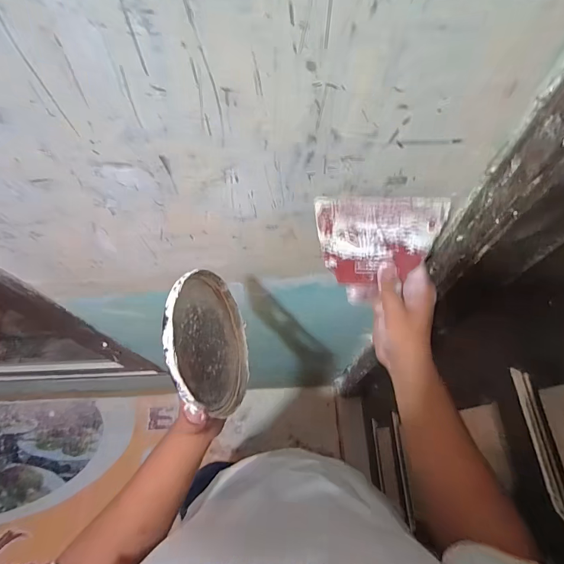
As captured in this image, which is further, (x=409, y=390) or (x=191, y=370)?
(x=409, y=390)

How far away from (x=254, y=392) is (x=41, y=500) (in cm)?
86.1

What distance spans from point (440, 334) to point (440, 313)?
0.127 feet

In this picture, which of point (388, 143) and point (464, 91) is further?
point (388, 143)

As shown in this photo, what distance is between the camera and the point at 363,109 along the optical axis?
0.872ft

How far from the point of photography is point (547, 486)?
1.302ft

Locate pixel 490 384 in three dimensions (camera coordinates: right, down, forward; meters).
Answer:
(0.296, 0.146, 0.498)

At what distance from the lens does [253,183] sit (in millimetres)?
336

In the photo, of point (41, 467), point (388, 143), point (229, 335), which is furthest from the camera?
point (41, 467)

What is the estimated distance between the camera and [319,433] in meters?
1.39

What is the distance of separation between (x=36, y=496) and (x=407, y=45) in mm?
1729

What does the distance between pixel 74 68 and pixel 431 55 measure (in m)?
0.23

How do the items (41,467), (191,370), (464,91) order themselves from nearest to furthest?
(464,91) < (191,370) < (41,467)

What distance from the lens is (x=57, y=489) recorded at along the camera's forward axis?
1.30 m

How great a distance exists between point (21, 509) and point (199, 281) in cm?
150.7

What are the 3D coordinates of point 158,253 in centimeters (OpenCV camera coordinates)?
(-15.5, -3.6, 43.6)

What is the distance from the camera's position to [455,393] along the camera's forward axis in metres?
0.58

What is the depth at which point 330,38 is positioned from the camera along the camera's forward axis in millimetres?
218

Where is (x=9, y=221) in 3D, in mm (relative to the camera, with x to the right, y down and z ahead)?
(-290, -64, 369)

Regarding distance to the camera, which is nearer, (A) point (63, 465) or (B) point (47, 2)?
(B) point (47, 2)

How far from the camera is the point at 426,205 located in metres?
0.33

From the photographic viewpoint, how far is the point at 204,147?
29.3 cm

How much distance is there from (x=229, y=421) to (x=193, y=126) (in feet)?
4.19
